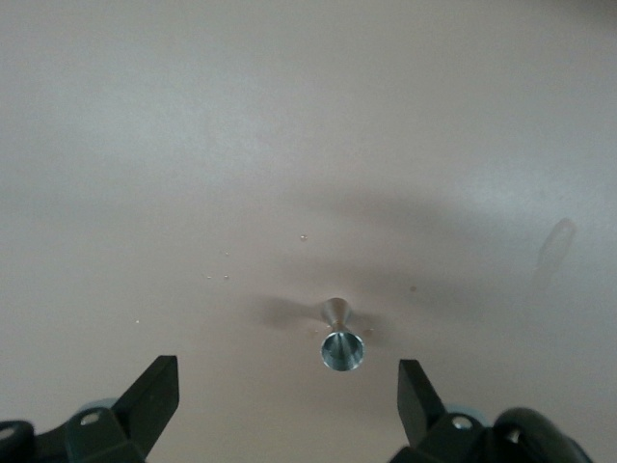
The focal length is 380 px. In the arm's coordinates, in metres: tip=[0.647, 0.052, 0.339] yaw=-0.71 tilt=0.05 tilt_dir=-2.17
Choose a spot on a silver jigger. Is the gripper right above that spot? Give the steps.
Silver jigger: at (341, 347)
Where the gripper would land: (302, 247)
Error right in the picture ≈ 0.044 m
Error up in the picture ≈ -0.100 m
Picture right, in the arm's axes = (cos(yaw), sin(yaw)) = (cos(-0.71), sin(-0.71)) = (0.758, -0.652)
Picture up, in the arm's axes = (-sin(yaw), cos(yaw)) = (0.652, 0.758)
Move = error right × picture right + error up × picture up = 0.044 × (0.758, -0.652) + (-0.100) × (0.652, 0.758) = (-0.032, -0.104) m
Target = tip + move = (0.647, 0.052) + (-0.032, -0.104) = (0.615, -0.052) m
Distance to move = √((-0.032)² + (-0.104)²) = 0.109 m
Lined up (within 0.02 m)? 0.109 ≥ 0.02, so no
